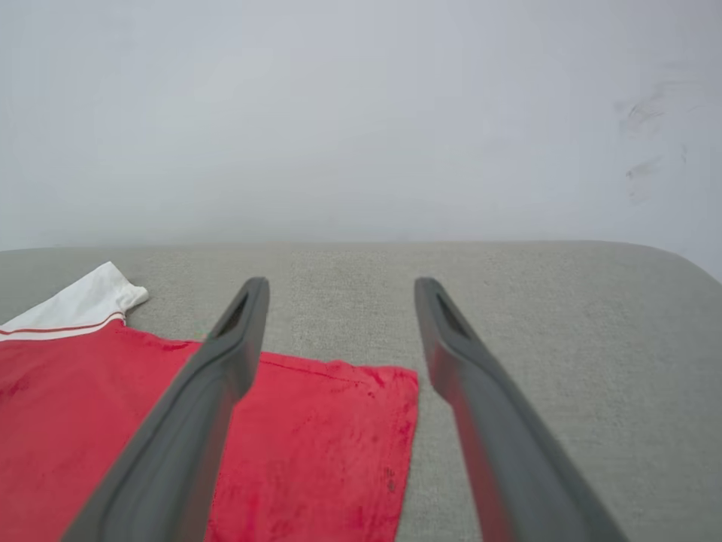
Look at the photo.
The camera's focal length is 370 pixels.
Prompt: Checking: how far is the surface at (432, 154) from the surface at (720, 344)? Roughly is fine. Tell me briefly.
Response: The straight-line distance between the surface at (432, 154) and the surface at (720, 344) is 41 cm.

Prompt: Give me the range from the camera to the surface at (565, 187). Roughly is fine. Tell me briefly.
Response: The distance from the camera to the surface at (565, 187) is 59 cm.

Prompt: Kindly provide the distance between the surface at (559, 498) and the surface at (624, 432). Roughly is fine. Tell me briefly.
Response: The straight-line distance between the surface at (559, 498) and the surface at (624, 432) is 25 cm.

